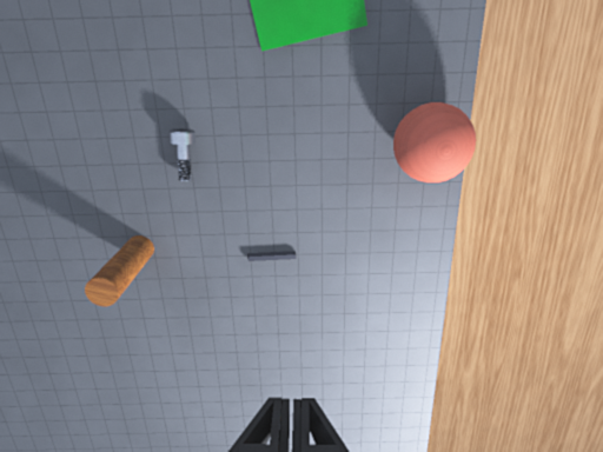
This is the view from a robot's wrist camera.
(1) For this image, determine the depth of point <277, 139>.
[1] 595mm
[2] 370mm
Solution: 2
(2) Between the bolt at <183, 151> and the ball at <433, 143>, which is nearer the lens?
[1] the bolt
[2] the ball
Solution: 2
(3) which is nearer, point <54, 212> or point <549, 80>
[1] point <549, 80>
[2] point <54, 212>
Solution: 2
(4) Which is closer to where the photo was taken from, point <302, 79> or point <38, 244>?
[1] point <302, 79>
[2] point <38, 244>
Solution: 1
